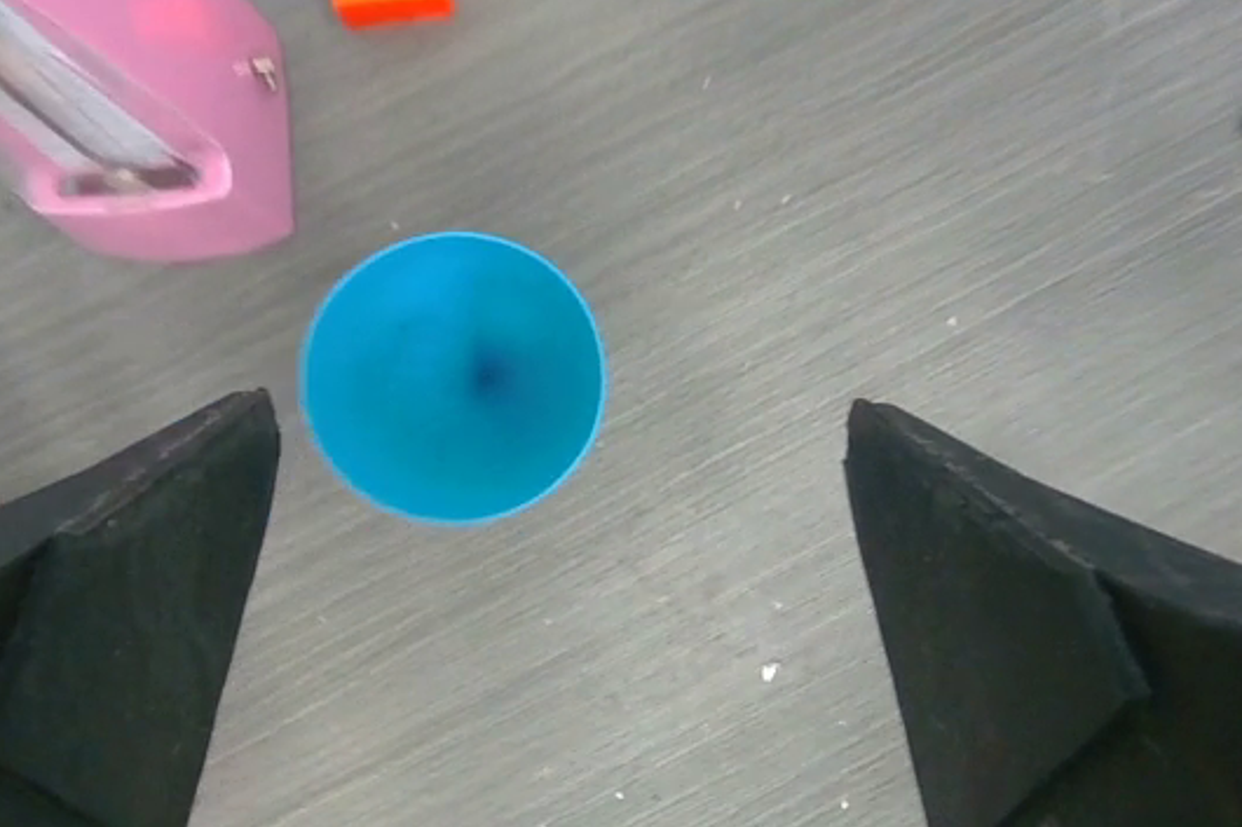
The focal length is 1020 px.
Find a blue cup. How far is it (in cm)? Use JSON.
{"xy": [455, 345], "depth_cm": 36.3}
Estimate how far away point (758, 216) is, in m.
0.454
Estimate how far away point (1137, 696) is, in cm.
7.3
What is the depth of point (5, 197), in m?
0.457
